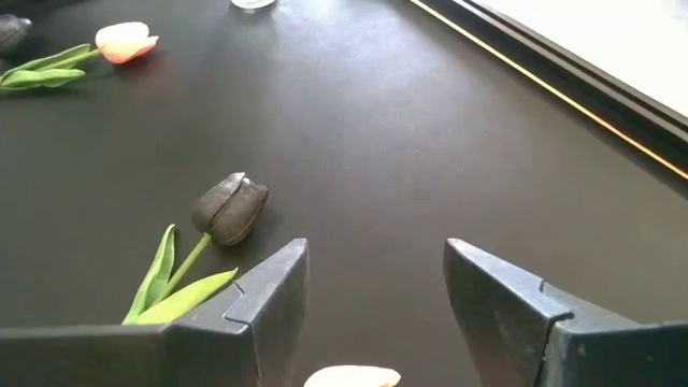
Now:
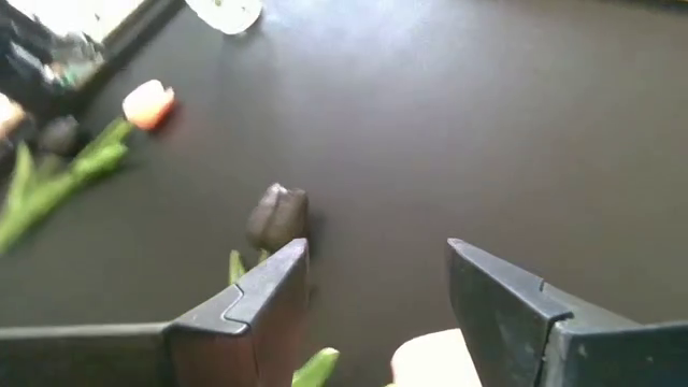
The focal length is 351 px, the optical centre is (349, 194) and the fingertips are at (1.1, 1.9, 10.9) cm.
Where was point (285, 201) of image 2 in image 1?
[245, 192]
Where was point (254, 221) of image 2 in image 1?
[206, 203]
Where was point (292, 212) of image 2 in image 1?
[251, 204]
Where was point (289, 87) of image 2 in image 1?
[282, 81]
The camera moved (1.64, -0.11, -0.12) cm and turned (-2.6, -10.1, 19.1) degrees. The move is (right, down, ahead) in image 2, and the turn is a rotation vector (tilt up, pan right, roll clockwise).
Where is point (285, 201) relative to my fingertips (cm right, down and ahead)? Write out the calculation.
Same point in image 1: (245, 192)
Lens distortion: small
With the camera's turn undone = (245, 192) rotated by (2.6, 10.1, -19.1) degrees = (311, 200)
Disparity in x = 311 - 285 = 26 px
Pixels from centre = 311 - 349 = -38 px
Depth = (focal length * move right - pixels from centre * move ahead) / disparity = (351 * 1.64 - (-38) * (-0.12)) / 26 = (575.64 - 4.56) / 26 = 571.08 / 26 = 22.0 cm
Right of the camera = (x - centre x) * depth / focal length = (285 - 349) * 22.0 / 351 = -4.0 cm
Down from the camera = (y - centre y) * depth / focal length = (201 - 194) * 22.0 / 351 = 0.4 cm
From the fingertips = (right, down, depth) - fingertips = (-4.0, 0.4, 22.0) - (1.1, 1.9, 10.9) = (-5.1, -1.5, 11.1) cm
Between the fingers? no
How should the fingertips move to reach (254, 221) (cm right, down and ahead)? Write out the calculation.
Same point in image 1: (206, 203)
Lens distortion: small
With the camera's turn undone = (206, 203) rotated by (2.6, 10.1, -19.1) degrees = (281, 221)
Disparity in x = 281 - 254 = 27 px
Pixels from centre = 281 - 349 = -68 px
Depth = (focal length * move right - pixels from centre * move ahead) / disparity = (351 * 1.64 - (-68) * (-0.12)) / 27 = (575.64 - 8.16) / 27 = 567.48 / 27 = 21.0 cm
Right of the camera = (x - centre x) * depth / focal length = (254 - 349) * 21.0 / 351 = -5.7 cm
Down from the camera = (y - centre y) * depth / focal length = (221 - 194) * 21.0 / 351 = 1.6 cm
From the fingertips = (right, down, depth) - fingertips = (-5.7, 1.6, 21.0) - (1.1, 1.9, 10.9) = (-6.8, -0.3, 10.1) cm
Between the fingers? no
